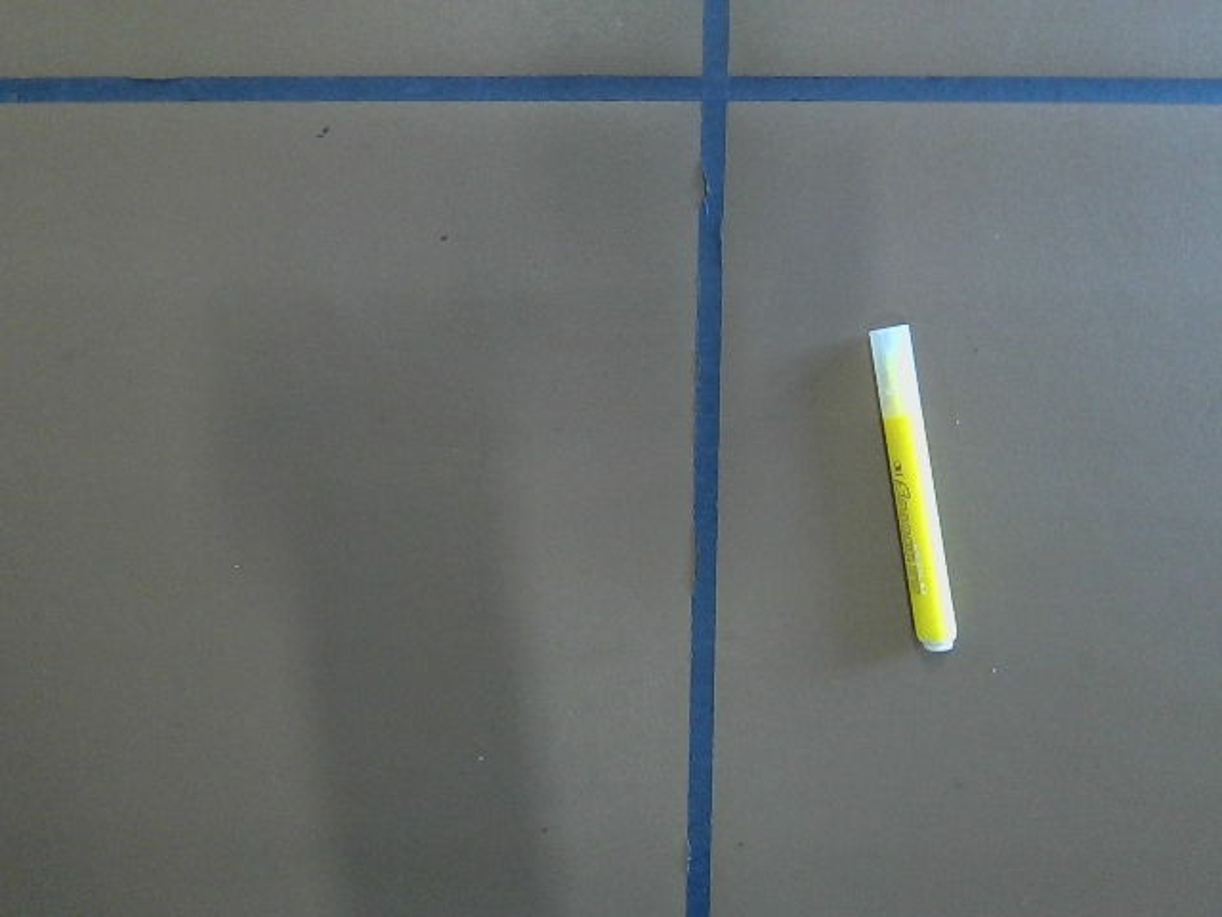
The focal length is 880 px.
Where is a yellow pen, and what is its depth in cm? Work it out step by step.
Pixel: (915, 488)
Endpoints: (887, 327), (938, 651)
Apparent span = sqrt((938 - 887)**2 + (651 - 327)**2) = 328 px
Real span ~ 13.4 cm
Distance = focal length * real span / apparent span = 880 * 13.4 / 328 = 36.0 cm
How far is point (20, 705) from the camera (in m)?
0.378
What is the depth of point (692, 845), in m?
0.376
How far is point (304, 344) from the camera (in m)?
0.366
